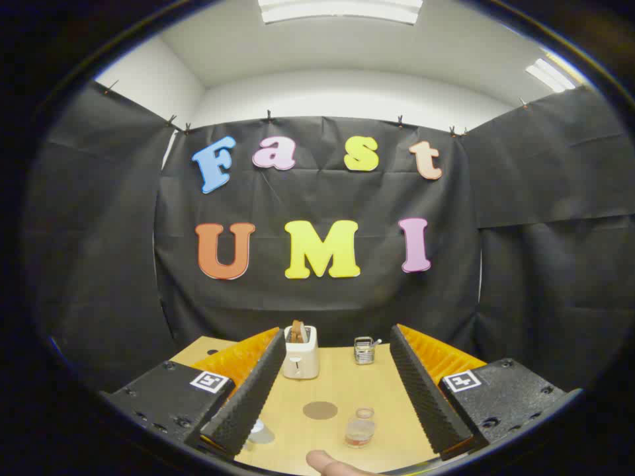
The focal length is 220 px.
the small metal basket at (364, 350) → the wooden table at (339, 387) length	19cm
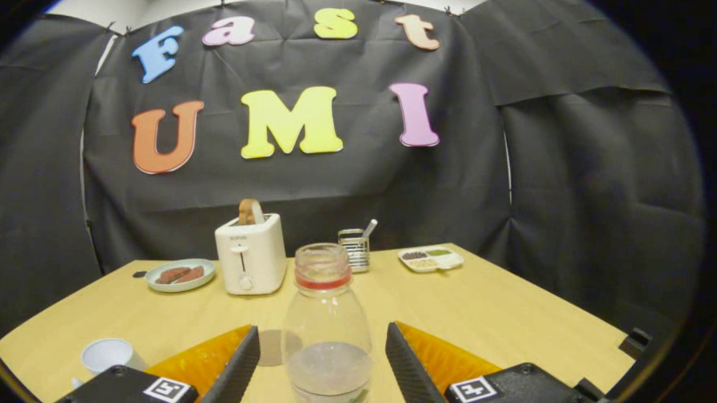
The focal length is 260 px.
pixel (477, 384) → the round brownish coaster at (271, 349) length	32cm
